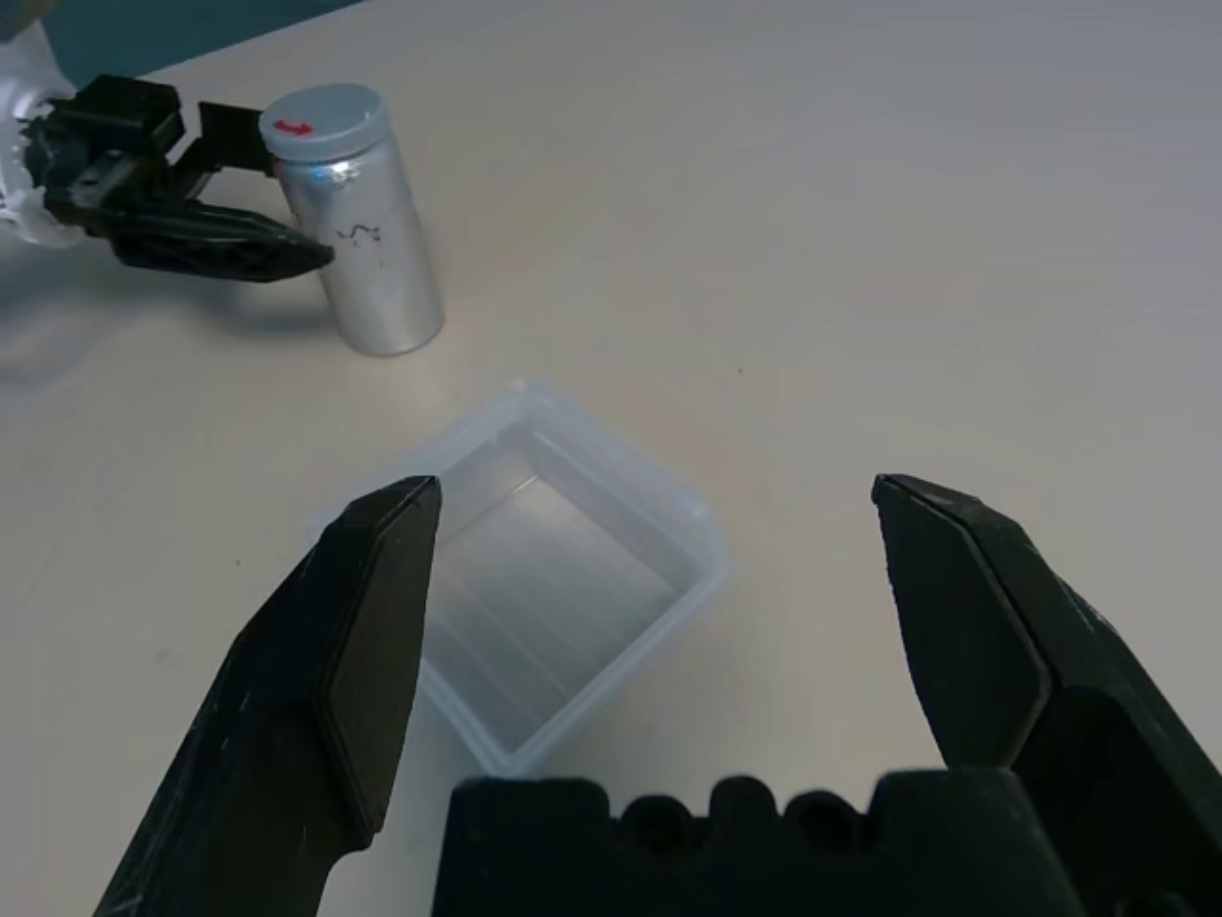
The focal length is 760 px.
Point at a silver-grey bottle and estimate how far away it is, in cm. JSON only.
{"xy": [329, 138], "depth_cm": 29.4}
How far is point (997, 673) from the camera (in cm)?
8.6
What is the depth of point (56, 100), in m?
0.293
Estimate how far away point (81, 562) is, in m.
0.312
